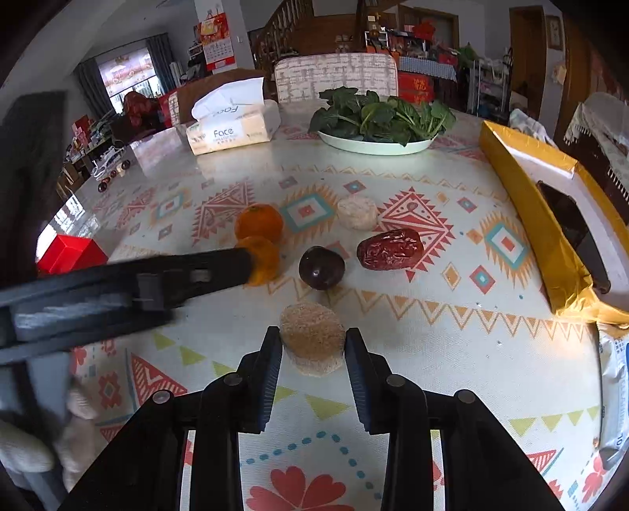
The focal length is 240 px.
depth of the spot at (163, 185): 0.307 meters
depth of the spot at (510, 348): 0.109 meters
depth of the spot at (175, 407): 0.063 meters
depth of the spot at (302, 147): 0.296 meters
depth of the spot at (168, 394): 0.065 meters
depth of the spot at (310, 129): 0.283 meters
